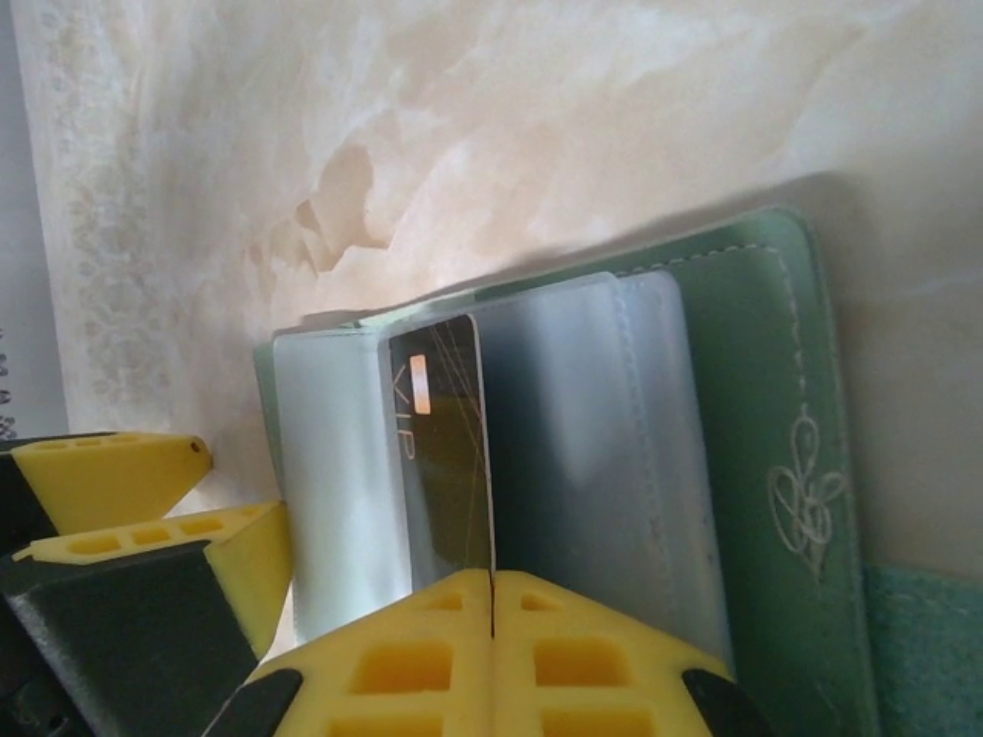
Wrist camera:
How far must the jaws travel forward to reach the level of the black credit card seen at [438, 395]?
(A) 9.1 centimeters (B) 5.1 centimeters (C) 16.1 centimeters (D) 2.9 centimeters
D
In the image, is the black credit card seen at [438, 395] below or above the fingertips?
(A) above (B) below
A
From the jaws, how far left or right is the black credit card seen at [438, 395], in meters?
0.010 meters left
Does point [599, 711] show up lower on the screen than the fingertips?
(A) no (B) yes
B
